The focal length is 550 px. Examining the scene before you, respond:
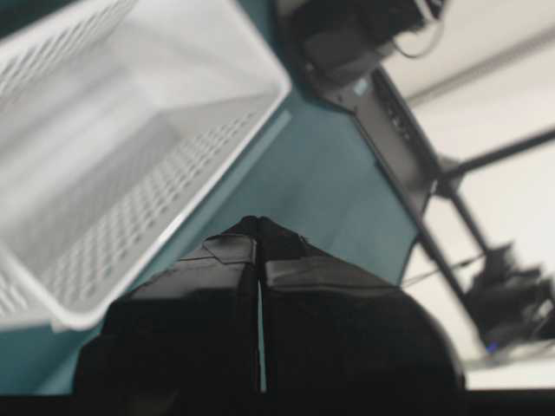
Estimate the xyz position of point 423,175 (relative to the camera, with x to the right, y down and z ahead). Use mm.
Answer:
(248, -45, 879)

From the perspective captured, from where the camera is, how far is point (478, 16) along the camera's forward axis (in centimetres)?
115.4

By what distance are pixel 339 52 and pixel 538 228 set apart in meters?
0.915

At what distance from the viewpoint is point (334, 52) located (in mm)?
674

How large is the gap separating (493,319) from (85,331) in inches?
23.54

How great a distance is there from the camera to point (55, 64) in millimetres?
420

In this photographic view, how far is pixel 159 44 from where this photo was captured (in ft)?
1.566

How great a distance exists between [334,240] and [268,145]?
14.1cm

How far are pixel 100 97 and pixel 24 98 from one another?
0.235 ft

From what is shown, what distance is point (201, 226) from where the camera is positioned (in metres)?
0.512

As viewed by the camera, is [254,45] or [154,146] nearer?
[254,45]

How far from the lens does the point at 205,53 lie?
0.467 m

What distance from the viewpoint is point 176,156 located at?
1.612 feet

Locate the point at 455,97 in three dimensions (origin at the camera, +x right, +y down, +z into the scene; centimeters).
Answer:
(43.3, -24.4, 126.9)

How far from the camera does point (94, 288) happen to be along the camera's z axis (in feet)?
1.031

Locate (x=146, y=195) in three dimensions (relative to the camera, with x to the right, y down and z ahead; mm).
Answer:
(-93, -7, 429)

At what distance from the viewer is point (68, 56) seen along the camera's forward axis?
1.417 ft

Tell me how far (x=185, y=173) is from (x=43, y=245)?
11.6cm

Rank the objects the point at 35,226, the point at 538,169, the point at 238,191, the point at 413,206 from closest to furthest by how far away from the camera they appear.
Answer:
the point at 35,226
the point at 238,191
the point at 413,206
the point at 538,169

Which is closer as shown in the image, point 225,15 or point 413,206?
point 225,15

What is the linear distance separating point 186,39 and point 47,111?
0.128 metres

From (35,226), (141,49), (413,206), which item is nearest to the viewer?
(35,226)

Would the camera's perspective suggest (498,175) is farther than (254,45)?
Yes
